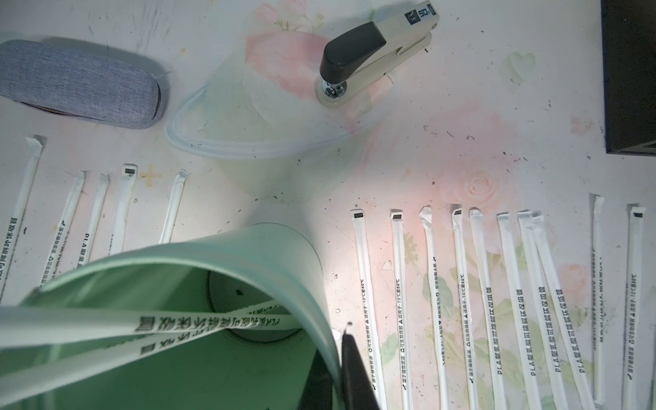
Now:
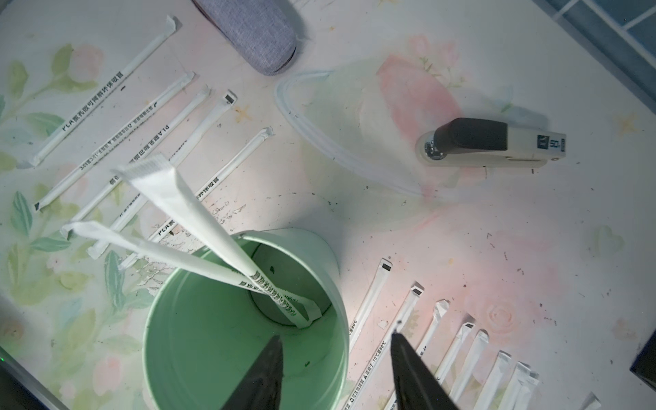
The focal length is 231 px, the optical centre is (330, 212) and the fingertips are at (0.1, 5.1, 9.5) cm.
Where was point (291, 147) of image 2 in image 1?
[212, 173]
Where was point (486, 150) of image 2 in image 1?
[368, 55]
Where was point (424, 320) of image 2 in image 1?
[419, 236]
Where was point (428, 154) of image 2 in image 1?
[333, 96]
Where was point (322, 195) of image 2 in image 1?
[265, 195]
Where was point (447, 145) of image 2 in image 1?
[335, 73]
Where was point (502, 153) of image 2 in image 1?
[387, 50]
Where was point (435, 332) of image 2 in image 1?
[434, 239]
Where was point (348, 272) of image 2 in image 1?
[329, 244]
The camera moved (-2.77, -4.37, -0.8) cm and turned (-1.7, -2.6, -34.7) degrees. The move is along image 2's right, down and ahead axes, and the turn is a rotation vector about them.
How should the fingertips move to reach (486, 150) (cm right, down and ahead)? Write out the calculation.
Same point in image 1: (368, 55)
Lens distortion: small, but non-square pixels can throw off triangulation
Estimated depth ≈ 22.8 cm
Right of the camera ≈ 15.3 cm
Down from the camera ≈ -5.8 cm
From the fingertips = (right, down, depth) − fingertips = (15.3, -5.8, 22.8) − (0.1, 5.1, 9.5) = (15.2, -10.9, 13.3) cm
Would closing now pinch that exact spot? no
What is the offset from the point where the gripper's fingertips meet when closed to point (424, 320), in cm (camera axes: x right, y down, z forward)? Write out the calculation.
Same point in image 1: (419, 236)
Lens distortion: small, but non-square pixels can throw off triangulation
Estimated depth ≈ 27.5 cm
Right of the camera ≈ 11.1 cm
Down from the camera ≈ 11.9 cm
From the fingertips = (right, down, depth) − fingertips = (11.1, 11.9, 27.5) − (0.1, 5.1, 9.5) = (11.0, 6.8, 18.0) cm
Would closing now pinch that exact spot? no
